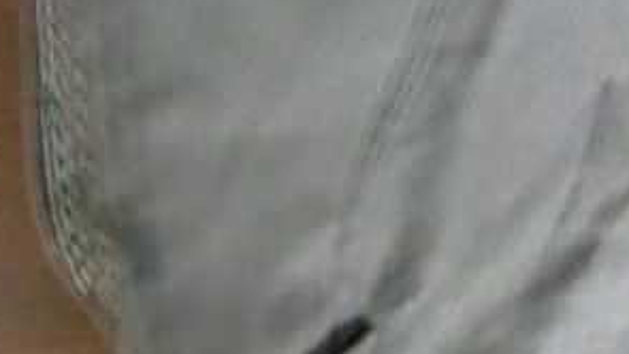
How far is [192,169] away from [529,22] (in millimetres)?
74

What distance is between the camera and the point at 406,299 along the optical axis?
0.146 meters

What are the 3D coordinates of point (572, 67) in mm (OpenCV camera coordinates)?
(54, -23, 152)

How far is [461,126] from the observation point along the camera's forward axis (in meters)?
0.145

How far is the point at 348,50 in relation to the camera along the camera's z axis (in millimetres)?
134

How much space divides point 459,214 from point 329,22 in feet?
0.160

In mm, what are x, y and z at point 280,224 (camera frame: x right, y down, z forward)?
(-7, 10, 135)

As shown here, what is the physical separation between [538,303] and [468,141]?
42 mm

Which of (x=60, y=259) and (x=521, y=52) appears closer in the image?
(x=60, y=259)

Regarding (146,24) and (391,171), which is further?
(391,171)

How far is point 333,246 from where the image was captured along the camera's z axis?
13.9 cm

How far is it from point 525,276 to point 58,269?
9.9 cm

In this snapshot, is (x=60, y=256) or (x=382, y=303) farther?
(x=382, y=303)

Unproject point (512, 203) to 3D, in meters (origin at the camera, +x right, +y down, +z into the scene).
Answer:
(0.043, 0.006, 0.152)

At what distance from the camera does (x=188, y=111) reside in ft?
0.410

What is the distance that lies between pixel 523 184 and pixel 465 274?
0.076 feet

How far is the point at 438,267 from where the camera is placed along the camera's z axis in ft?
0.484

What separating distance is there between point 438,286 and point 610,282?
4.7 centimetres

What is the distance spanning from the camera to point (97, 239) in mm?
122

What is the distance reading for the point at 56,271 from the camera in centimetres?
12.0

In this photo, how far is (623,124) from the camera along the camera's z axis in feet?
0.522

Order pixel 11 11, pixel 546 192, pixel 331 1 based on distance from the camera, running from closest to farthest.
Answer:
pixel 11 11, pixel 331 1, pixel 546 192

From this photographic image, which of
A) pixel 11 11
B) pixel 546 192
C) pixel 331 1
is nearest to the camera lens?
pixel 11 11
